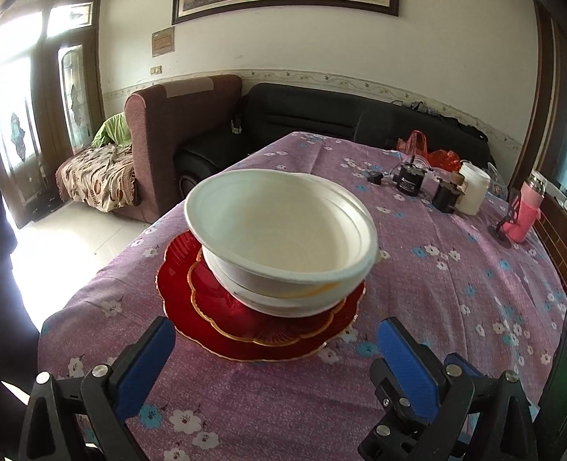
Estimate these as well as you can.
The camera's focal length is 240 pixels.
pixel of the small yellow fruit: not visible
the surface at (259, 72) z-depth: 64.5 in
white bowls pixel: (281, 234)
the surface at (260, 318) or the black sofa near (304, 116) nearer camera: the surface at (260, 318)
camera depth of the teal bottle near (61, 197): no teal bottle in view
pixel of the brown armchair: (183, 128)
